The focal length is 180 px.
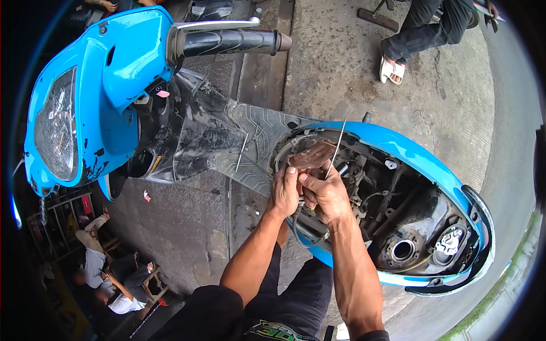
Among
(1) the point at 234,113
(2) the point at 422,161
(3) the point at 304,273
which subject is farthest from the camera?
(1) the point at 234,113

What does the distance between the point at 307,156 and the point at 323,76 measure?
2.706 feet

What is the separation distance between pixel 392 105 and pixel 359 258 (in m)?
0.98

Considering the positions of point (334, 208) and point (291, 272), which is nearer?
point (334, 208)

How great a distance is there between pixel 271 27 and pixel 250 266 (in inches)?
49.66

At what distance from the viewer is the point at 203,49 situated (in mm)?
138

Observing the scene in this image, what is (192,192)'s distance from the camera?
1151mm

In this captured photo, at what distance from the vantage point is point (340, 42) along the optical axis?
0.84 metres

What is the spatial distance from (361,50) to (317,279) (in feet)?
4.11

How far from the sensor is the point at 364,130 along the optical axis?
1.362 ft

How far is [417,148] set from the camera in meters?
0.35

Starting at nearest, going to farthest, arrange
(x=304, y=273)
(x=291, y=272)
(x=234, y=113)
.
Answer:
(x=304, y=273), (x=234, y=113), (x=291, y=272)

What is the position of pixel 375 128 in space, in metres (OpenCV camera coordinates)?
(0.249, -0.109, 0.410)

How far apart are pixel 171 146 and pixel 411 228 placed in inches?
28.14

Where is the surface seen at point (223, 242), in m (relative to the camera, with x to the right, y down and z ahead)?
(-0.437, 0.551, 1.197)

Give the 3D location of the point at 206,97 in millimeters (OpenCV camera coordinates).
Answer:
(-284, -273, 585)

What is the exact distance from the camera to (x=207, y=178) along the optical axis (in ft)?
3.63

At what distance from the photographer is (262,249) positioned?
1.116 ft

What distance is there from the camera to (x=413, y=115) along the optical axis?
2.796ft

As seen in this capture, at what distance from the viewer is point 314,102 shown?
3.160ft

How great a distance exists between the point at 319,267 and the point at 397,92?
107.8cm

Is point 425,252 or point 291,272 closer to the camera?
point 425,252

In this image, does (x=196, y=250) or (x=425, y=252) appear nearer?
(x=425, y=252)
